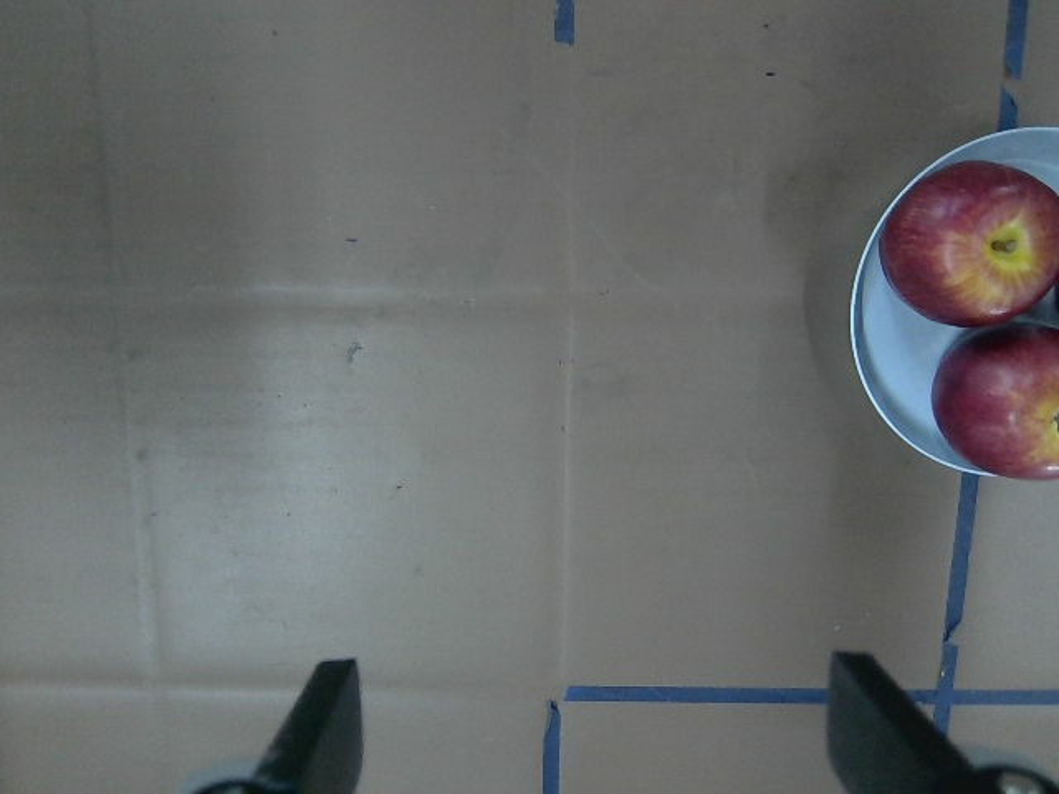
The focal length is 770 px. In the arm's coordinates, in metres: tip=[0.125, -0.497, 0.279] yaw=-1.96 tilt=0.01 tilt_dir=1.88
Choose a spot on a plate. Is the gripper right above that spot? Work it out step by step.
Plate: at (899, 346)
Spot straight below the gripper: (561, 449)
Offset right in the picture ≈ 0.180 m
Offset up in the picture ≈ 0.054 m
Picture right, in the arm's axes = (cos(yaw), sin(yaw)) = (cos(-1.96), sin(-1.96)) = (-0.379, -0.925)
Picture up, in the arm's axes = (-sin(yaw), cos(yaw)) = (0.925, -0.379)
Move = offset right * picture right + offset up * picture up = 0.180 * (-0.379, -0.925) + 0.054 * (0.925, -0.379) = (-0.018, -0.187) m
New position = tip + move = (0.125, -0.497) + (-0.018, -0.187) = (0.107, -0.684) m
Length of the move = sqrt((-0.018)^2 + (-0.187)^2) = 0.188 m
Lined up (within 0.02 m)? 0.188 >= 0.02, so no
